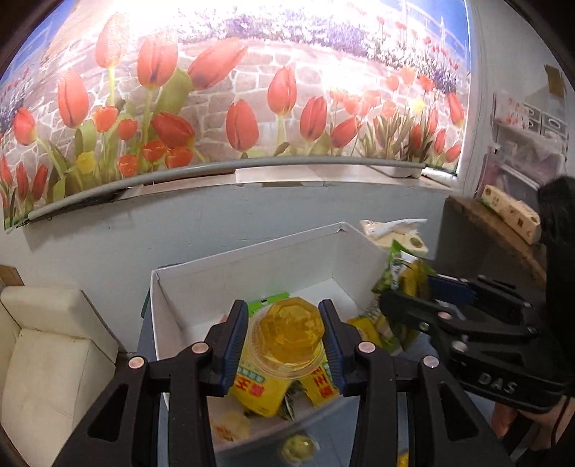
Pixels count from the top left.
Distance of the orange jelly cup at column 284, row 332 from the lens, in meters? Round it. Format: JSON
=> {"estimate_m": 0.09}
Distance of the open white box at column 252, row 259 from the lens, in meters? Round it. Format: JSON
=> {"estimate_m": 0.28}
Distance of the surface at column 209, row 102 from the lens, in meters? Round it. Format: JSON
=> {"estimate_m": 0.31}
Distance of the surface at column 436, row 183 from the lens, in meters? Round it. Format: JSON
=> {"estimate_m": 0.61}
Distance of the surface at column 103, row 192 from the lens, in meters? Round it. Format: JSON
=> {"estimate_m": 0.32}
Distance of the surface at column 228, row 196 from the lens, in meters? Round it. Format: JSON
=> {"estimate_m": 0.45}
